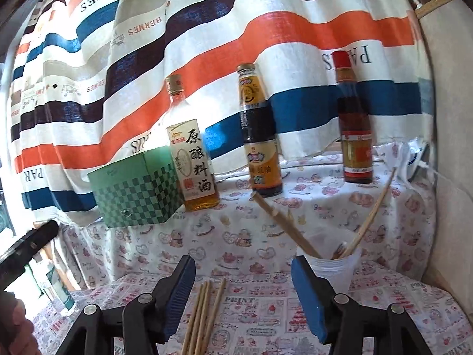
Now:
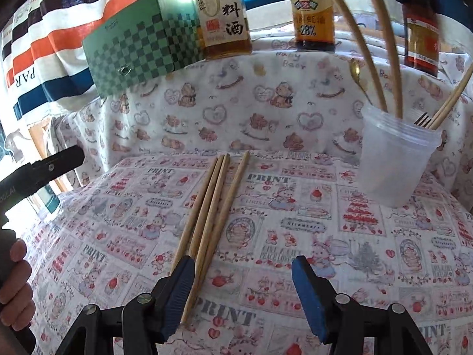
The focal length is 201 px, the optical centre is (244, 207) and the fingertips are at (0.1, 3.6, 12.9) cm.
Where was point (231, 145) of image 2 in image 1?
[212, 272]
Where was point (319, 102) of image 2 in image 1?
[270, 240]
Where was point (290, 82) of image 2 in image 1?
[248, 229]
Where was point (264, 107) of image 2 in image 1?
[231, 247]
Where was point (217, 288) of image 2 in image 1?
out of view
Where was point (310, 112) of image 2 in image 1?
[265, 247]
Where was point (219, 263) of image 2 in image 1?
out of view
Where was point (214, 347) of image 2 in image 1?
out of view
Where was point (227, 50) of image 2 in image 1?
[200, 201]
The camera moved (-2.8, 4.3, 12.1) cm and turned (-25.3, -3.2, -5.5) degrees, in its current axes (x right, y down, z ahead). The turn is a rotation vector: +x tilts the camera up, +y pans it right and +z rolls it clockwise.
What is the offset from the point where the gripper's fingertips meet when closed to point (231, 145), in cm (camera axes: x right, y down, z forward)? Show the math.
In image 1: (212, 272)
Lens distortion: too large to triangulate
Depth by eye ~ 30.3 cm
Right of the camera ~ -1.9 cm
Down from the camera ~ -9.7 cm
Offset = (right, down, depth) - fingertips = (-1.9, -9.7, 30.3) - (0.1, 3.6, 12.9) = (-2.0, -13.3, 17.4) cm
Between the fingers? no
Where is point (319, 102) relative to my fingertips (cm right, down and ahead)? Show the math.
In image 1: (270, 240)
Lens distortion: too large to triangulate
Depth by eye ~ 21.9 cm
Right of the camera ~ 9.7 cm
Down from the camera ~ -13.5 cm
Offset = (right, down, depth) - fingertips = (9.7, -13.5, 21.9) - (0.1, 3.6, 12.9) = (9.6, -17.1, 9.0) cm
Between the fingers? no
